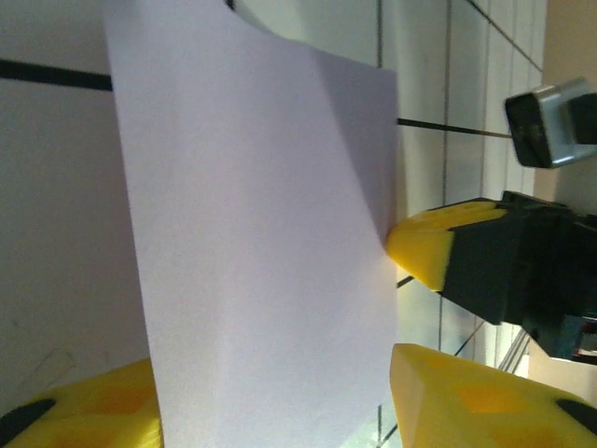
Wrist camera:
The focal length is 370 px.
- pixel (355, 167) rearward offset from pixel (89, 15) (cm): 9.5
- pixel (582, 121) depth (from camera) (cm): 17.4
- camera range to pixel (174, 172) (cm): 11.1
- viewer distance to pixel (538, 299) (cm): 18.7
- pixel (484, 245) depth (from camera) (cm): 18.1
